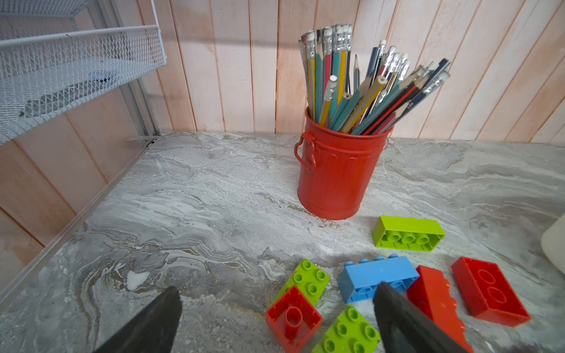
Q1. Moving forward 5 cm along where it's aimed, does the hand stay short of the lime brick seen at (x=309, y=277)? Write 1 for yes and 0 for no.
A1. 1

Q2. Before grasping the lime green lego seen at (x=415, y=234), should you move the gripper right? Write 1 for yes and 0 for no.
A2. 1

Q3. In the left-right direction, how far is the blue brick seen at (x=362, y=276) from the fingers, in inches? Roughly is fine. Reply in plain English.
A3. Lining my fingers up with the blue brick seen at (x=362, y=276) takes a sideways move of 3 in right.

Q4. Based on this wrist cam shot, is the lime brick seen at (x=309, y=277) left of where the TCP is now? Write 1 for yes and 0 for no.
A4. 0

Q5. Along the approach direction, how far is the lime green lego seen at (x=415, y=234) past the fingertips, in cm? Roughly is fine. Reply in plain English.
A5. The fingertips would draw even with the lime green lego seen at (x=415, y=234) after a forward move of 11 cm.

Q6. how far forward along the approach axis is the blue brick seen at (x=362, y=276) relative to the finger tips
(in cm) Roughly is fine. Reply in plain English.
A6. Counting only the direction the gripper points, the blue brick seen at (x=362, y=276) is ahead of the jaw tips by 6 cm.

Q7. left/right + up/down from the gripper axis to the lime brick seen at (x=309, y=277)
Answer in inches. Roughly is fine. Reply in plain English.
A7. To line the gripper up with the lime brick seen at (x=309, y=277) in its own frame, it should move 1 in right and 3 in down.

